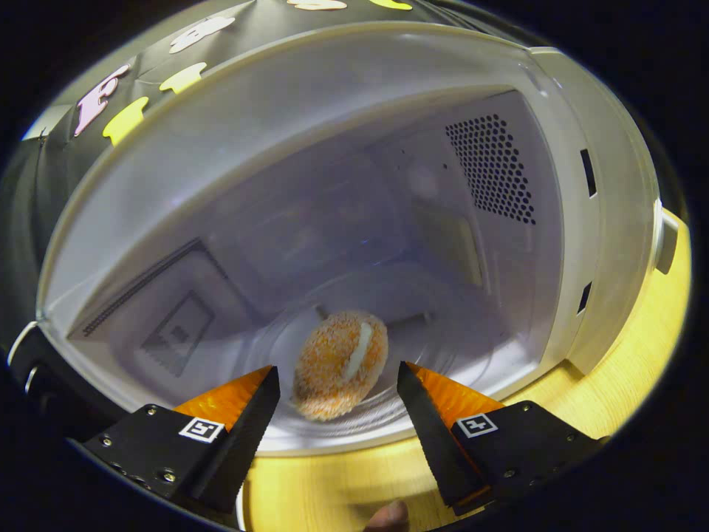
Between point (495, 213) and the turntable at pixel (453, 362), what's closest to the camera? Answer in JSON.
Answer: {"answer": "point (495, 213)"}
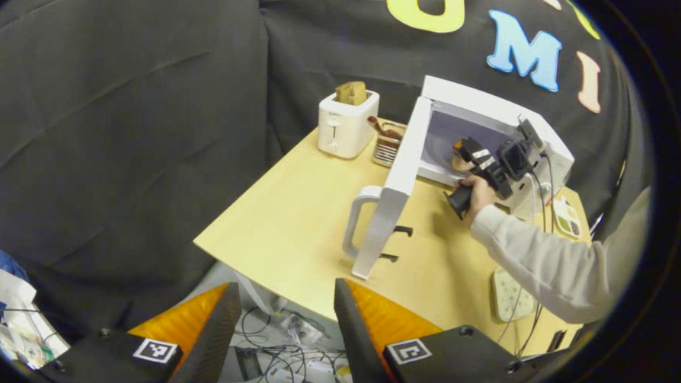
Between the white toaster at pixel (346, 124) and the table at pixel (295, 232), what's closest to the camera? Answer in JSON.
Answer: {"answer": "table"}
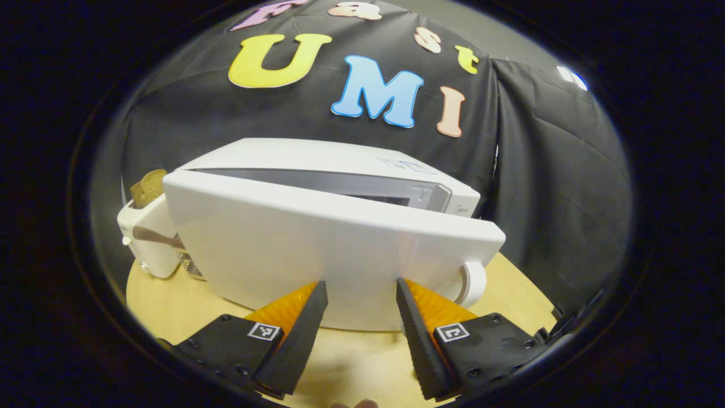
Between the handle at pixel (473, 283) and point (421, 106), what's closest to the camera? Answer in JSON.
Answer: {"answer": "handle at pixel (473, 283)"}
